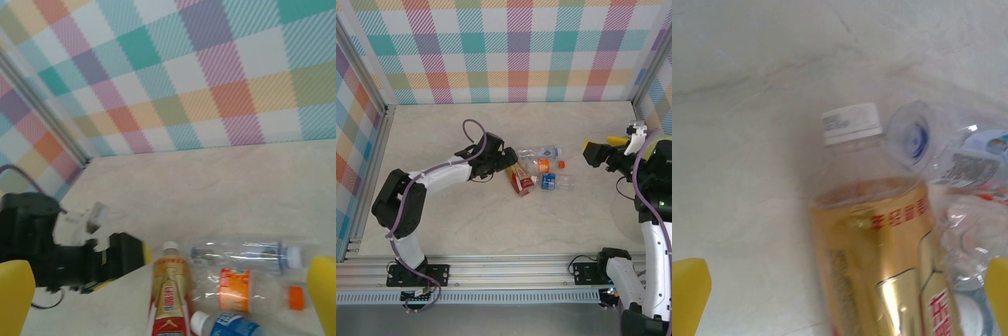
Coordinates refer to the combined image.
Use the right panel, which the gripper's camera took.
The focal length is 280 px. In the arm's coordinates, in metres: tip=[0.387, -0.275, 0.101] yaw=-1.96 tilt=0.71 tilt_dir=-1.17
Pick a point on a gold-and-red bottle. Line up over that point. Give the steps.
Gold-and-red bottle: at (878, 258)
Where the gripper would land: (776, 233)
Error right in the picture: about 0.025 m
Error up in the picture: about -0.004 m
Picture right, in the arm's axes = (cos(yaw), sin(yaw)) = (cos(-1.96), sin(-1.96)) = (-0.379, -0.925)
Picture up, in the arm's axes = (-sin(yaw), cos(yaw)) = (0.925, -0.379)
Move = error right * picture right + error up * picture up = 0.025 * (-0.379, -0.925) + (-0.004) * (0.925, -0.379) = (-0.013, -0.022) m
New position = tip + move = (0.387, -0.275) + (-0.013, -0.022) = (0.374, -0.297) m
Distance to move = sqrt((-0.013)^2 + (-0.022)^2) = 0.026 m
Lined up before the move (within 0.02 m)? 0.026 >= 0.02, so no
